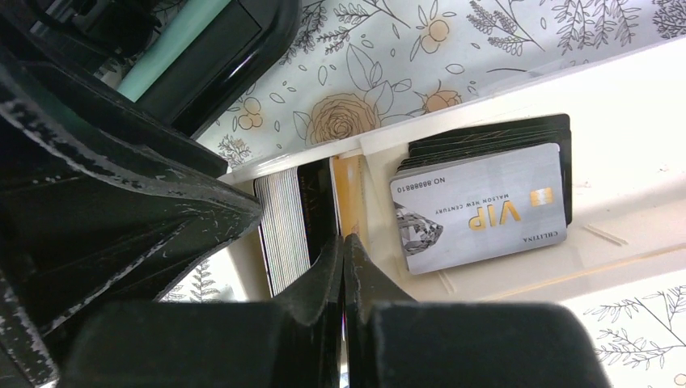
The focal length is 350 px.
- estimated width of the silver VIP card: 5.4 centimetres
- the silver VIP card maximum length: 8.7 centimetres
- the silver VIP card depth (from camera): 18.3 centimetres
